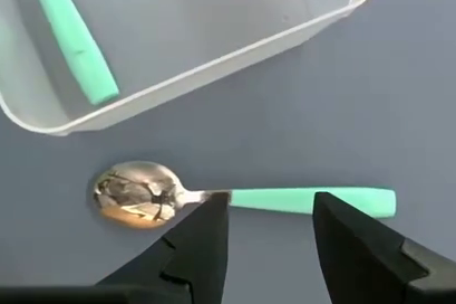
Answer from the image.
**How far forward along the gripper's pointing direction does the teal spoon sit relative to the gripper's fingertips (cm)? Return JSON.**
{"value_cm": 10.6}

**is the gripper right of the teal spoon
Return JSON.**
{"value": true}

